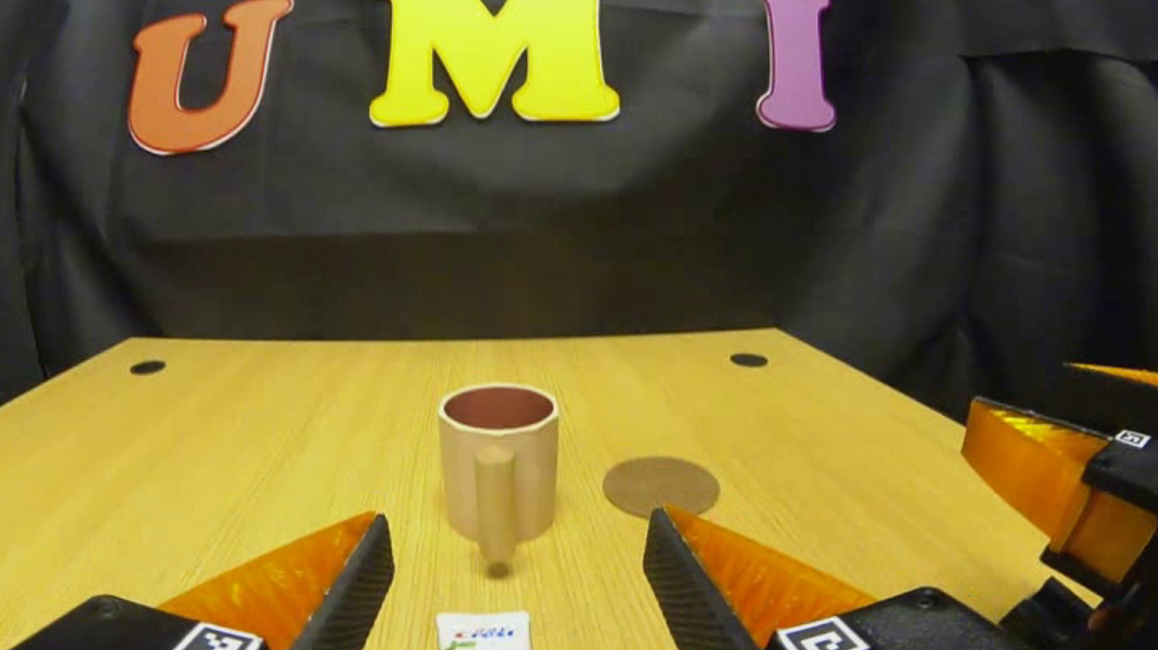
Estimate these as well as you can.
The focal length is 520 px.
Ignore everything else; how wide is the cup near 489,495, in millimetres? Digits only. 66
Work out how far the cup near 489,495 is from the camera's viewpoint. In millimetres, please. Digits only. 253
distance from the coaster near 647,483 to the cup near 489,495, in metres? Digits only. 0.155
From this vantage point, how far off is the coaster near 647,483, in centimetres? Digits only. 35.8
